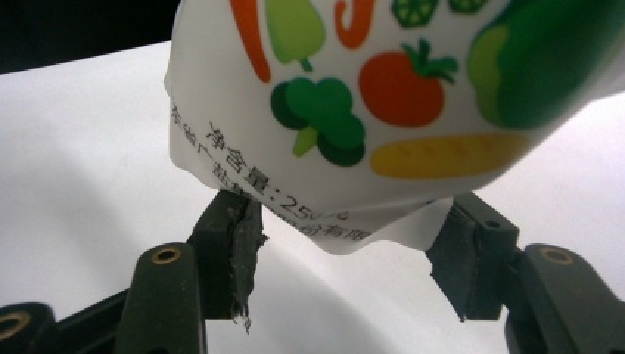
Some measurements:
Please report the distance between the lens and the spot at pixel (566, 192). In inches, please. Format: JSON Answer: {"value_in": 7.8}
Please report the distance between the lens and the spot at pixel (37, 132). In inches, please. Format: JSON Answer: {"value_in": 8.8}
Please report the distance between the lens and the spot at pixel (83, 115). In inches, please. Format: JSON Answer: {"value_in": 9.4}
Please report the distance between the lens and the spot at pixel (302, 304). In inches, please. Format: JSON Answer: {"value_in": 5.5}
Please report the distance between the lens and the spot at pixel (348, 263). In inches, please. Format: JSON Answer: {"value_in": 6.1}
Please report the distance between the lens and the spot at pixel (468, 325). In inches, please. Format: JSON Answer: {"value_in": 5.3}
